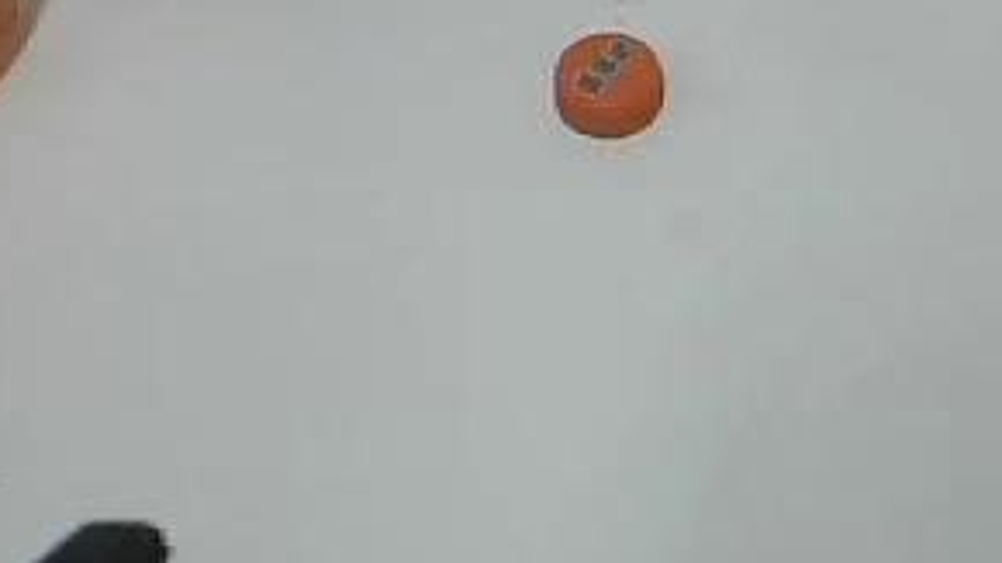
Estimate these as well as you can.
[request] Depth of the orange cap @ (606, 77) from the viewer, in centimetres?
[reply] 44.7
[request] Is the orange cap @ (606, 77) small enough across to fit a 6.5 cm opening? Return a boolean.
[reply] true
